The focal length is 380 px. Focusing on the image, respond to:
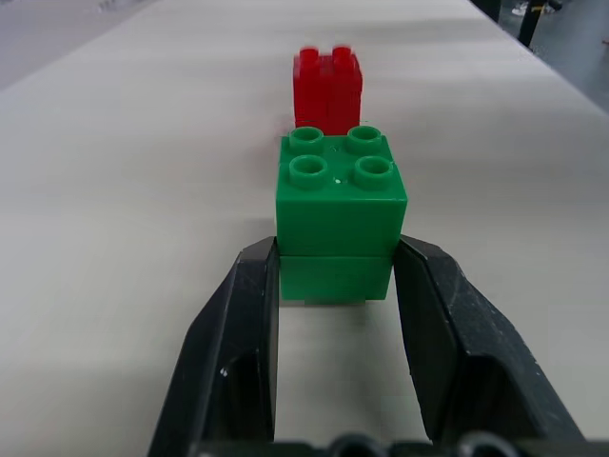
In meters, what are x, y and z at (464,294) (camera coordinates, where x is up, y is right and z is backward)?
(-0.012, 0.031, -0.073)

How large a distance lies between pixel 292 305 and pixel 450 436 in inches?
1.99

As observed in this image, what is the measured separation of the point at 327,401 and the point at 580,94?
248 millimetres

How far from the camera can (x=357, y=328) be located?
3.88 inches

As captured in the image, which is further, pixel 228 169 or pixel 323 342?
pixel 228 169

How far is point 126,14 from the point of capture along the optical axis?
17.40 inches

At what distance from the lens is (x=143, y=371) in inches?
3.70

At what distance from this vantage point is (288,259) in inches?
4.10

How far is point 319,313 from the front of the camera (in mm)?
102

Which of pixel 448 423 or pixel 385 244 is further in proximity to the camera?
pixel 385 244

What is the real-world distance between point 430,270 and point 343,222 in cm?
2.4

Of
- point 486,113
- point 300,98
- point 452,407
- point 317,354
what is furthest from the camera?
point 486,113

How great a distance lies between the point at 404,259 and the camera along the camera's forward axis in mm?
96

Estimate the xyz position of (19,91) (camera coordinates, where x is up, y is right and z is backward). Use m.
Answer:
(0.095, -0.192, -0.252)

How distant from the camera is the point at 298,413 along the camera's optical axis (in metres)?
0.085

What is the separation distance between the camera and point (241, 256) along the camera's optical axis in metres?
0.090

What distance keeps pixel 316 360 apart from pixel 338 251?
0.028 meters

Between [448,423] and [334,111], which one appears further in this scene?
[334,111]

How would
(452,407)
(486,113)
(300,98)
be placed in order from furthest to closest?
(486,113), (300,98), (452,407)

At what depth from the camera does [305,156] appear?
98 mm

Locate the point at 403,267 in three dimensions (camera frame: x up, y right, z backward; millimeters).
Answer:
(-9, 26, -96)

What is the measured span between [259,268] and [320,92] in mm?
102

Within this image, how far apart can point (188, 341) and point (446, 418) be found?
53 mm
